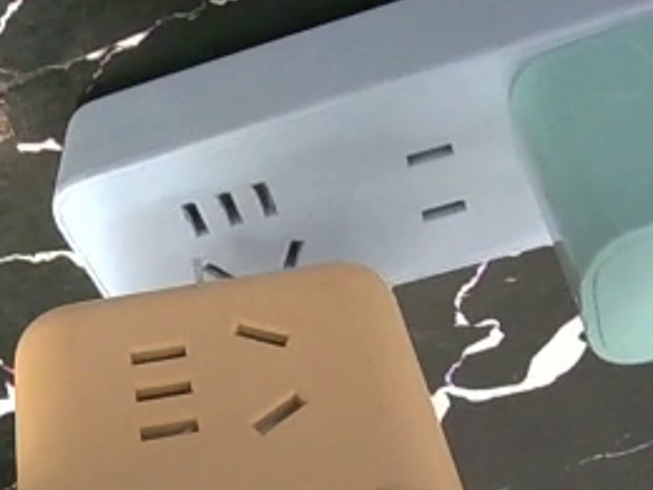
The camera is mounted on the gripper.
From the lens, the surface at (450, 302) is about 23.4 cm away.
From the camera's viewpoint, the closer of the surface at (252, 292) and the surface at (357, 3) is the surface at (252, 292).
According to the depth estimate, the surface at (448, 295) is 23.2 cm from the camera.
